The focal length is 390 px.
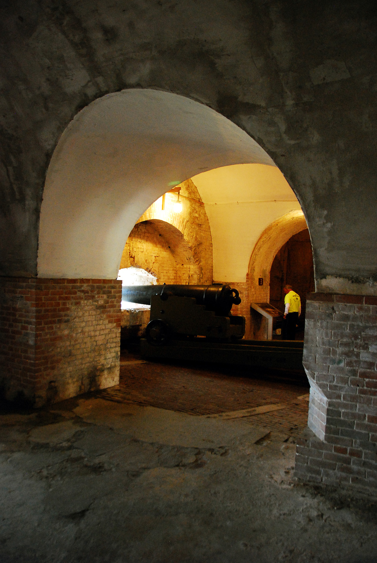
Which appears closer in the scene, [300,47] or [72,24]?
[300,47]

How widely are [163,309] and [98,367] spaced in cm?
235

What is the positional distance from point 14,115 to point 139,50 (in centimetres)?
175

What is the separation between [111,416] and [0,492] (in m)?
1.70

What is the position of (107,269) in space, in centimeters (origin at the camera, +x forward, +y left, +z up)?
(587, 121, 17)

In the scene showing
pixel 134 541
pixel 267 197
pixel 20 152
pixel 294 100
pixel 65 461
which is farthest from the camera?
pixel 267 197

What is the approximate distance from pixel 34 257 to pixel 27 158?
3.82ft

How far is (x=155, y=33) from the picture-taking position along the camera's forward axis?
3.15m

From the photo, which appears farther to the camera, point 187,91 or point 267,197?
point 267,197

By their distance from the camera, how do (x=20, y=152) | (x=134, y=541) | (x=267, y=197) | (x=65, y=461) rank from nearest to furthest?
(x=134, y=541), (x=65, y=461), (x=20, y=152), (x=267, y=197)

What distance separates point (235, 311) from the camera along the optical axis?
1115 centimetres

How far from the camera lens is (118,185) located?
203 inches

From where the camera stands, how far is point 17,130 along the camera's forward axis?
14.3 feet

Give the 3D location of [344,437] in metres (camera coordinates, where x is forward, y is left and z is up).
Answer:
(3.08, -1.22, -1.22)

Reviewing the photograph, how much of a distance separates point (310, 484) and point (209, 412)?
188cm

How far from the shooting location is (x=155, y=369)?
732 cm

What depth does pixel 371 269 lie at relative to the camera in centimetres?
299

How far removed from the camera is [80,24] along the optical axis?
329cm

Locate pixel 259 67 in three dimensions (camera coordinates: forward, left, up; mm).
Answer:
(2969, -537, 1612)

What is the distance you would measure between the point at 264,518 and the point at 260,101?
10.1 ft

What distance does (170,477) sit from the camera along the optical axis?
3244mm

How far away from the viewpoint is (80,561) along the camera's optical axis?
2.30m

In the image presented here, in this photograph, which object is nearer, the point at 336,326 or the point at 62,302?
the point at 336,326
